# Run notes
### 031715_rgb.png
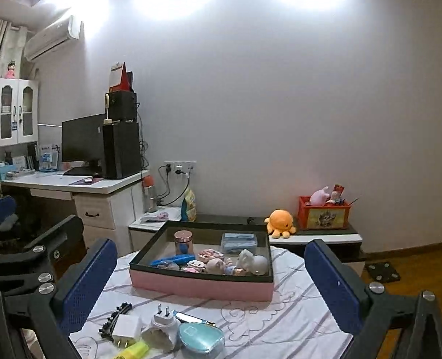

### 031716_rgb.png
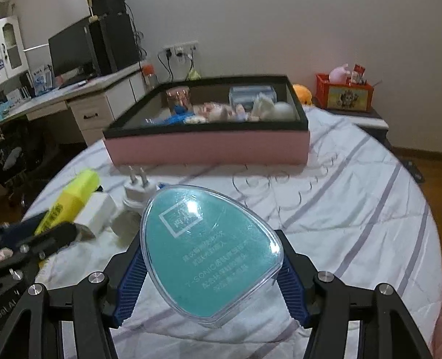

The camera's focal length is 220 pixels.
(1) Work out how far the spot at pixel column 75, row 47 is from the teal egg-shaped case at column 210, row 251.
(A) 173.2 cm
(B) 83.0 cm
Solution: (A) 173.2 cm
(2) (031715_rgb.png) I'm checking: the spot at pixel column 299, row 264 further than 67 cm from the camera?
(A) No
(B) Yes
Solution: (A) No
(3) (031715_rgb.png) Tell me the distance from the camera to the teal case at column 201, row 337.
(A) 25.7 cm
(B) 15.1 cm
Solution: (A) 25.7 cm
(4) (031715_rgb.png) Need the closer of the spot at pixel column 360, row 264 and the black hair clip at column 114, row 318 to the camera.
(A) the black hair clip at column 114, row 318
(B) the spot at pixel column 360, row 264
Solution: (A) the black hair clip at column 114, row 318
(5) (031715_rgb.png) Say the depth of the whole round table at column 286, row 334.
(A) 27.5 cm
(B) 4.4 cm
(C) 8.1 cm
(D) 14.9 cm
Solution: (A) 27.5 cm
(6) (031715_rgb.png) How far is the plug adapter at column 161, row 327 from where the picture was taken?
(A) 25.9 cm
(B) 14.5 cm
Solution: (A) 25.9 cm
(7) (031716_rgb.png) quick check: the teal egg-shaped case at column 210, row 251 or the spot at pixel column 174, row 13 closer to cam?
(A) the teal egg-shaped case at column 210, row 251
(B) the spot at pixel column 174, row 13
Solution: (A) the teal egg-shaped case at column 210, row 251
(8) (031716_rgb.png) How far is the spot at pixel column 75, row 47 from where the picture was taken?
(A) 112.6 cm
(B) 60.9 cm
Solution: (A) 112.6 cm
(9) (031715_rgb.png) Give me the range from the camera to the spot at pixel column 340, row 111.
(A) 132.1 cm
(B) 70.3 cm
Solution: (A) 132.1 cm
